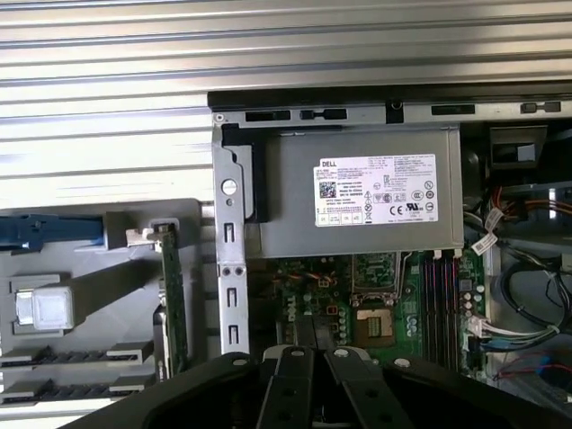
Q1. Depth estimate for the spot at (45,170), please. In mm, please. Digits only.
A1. 377

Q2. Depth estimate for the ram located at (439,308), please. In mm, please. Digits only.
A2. 361

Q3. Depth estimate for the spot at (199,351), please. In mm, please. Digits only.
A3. 377

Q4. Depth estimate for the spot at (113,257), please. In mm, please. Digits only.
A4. 372

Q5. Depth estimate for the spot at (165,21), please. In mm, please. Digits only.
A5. 374

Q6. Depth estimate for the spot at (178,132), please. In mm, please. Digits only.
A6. 376

